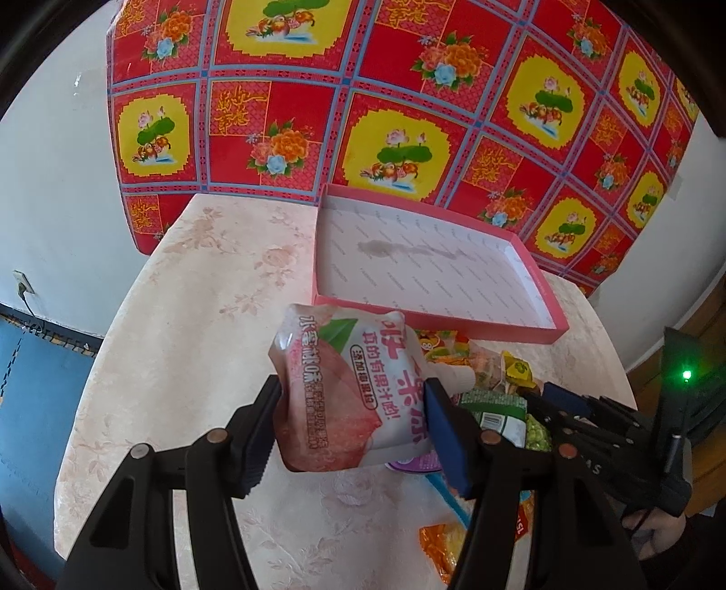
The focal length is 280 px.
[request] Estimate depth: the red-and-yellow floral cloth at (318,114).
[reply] ~23.1 cm
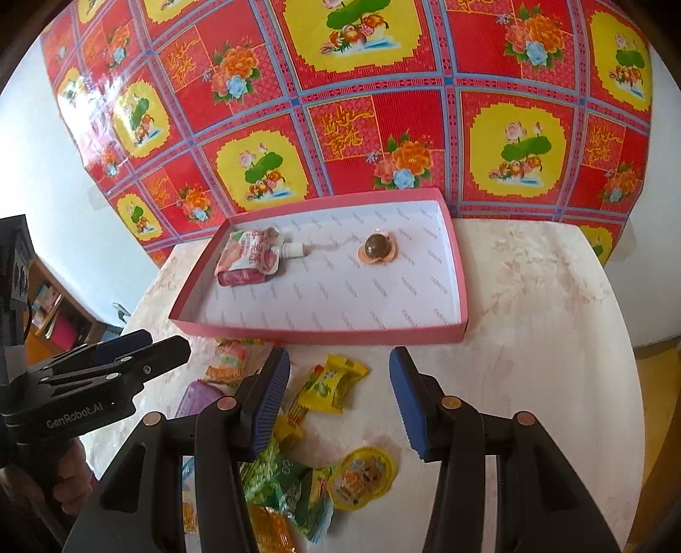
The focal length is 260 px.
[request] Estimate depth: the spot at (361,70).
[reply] ~17.7 cm
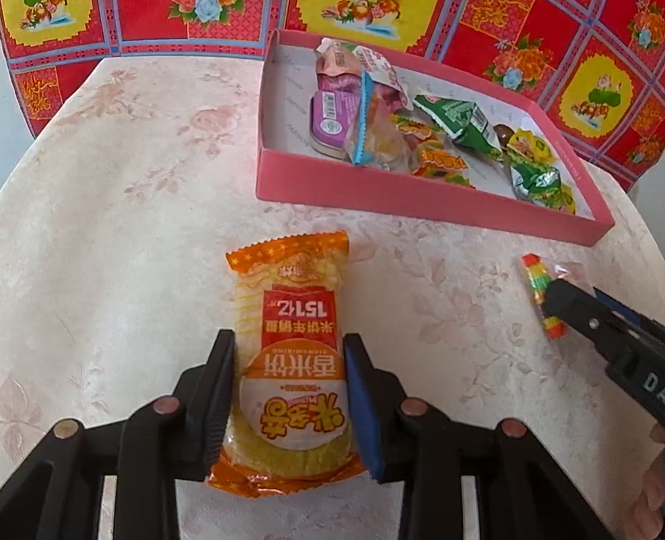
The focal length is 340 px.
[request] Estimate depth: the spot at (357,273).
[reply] ~15.9 cm
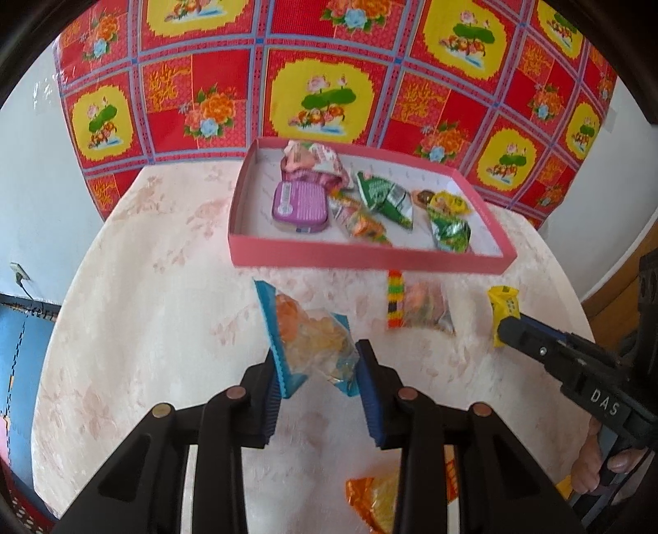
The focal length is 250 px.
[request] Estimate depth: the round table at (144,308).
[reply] ~14.9 cm
